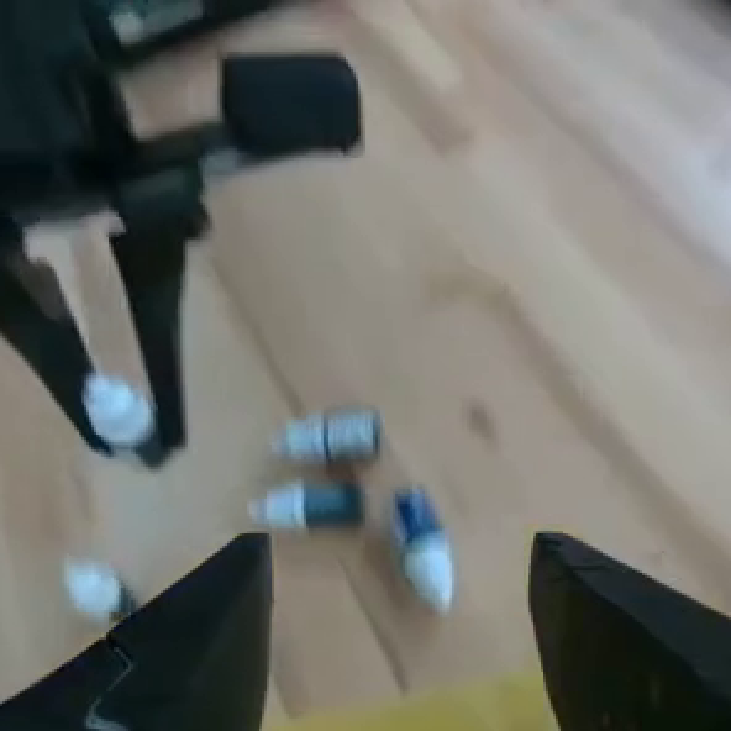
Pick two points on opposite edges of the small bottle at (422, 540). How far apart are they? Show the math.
Actual span ≈ 5.0 cm
Endpoints: (410, 487), (439, 612)
Span in pixels = sqrt((439 - 410)^2 + (612 - 487)^2) = 128 px
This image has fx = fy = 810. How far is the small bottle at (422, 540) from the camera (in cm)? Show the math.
Distance from the camera = focal length * actual span / span in pixels = 810 * 5.0 / 128 = 31.6 cm
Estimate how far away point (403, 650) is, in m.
0.310
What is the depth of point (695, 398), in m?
0.348
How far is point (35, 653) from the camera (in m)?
0.332
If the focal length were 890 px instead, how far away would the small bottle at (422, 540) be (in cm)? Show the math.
Distance from the camera = focal length * actual span / span in pixels = 890 * 5.0 / 128 = 34.8 cm
